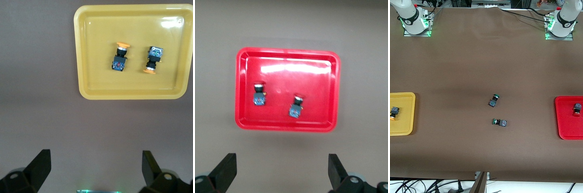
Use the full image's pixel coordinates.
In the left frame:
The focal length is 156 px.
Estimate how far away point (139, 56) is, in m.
0.48
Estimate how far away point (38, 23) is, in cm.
44.7
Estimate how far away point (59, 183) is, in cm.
65.1
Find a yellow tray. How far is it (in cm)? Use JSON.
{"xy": [84, 86], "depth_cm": 49.2}
